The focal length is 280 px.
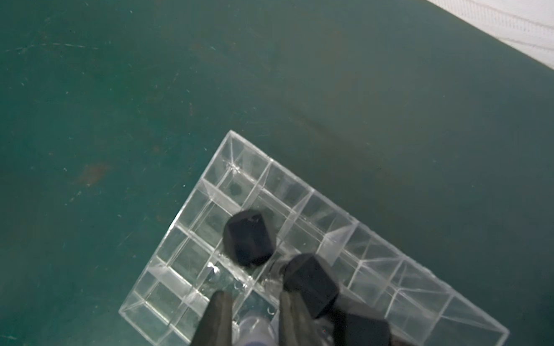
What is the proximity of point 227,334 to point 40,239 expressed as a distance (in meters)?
0.173

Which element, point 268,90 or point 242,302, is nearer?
point 242,302

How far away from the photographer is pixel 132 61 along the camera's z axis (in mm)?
219

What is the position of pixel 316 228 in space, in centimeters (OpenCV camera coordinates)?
(2.7, 3.5, 20.7)

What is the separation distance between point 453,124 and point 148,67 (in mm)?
258

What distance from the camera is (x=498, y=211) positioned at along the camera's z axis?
0.233 meters

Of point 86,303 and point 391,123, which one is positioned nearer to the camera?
point 86,303

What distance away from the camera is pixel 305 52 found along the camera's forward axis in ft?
0.809

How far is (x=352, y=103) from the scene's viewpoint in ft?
0.785

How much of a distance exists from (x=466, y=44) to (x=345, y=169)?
173 mm

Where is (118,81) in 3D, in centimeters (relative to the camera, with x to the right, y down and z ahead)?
(-12.9, -7.0, 21.2)

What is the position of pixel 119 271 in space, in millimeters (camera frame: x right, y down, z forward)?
(-103, 59, 179)

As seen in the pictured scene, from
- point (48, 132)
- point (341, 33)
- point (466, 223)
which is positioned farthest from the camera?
point (341, 33)

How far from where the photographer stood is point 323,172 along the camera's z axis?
0.719ft

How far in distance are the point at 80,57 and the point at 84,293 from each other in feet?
0.559

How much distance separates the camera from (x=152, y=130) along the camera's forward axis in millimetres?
207

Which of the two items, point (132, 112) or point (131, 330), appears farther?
point (132, 112)

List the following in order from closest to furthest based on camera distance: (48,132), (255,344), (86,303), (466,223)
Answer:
(255,344)
(86,303)
(48,132)
(466,223)

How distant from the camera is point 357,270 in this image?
0.203 metres

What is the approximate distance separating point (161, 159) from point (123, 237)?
56mm

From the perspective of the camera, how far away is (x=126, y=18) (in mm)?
228

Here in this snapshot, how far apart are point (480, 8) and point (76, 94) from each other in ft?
1.222

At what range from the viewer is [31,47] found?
208mm
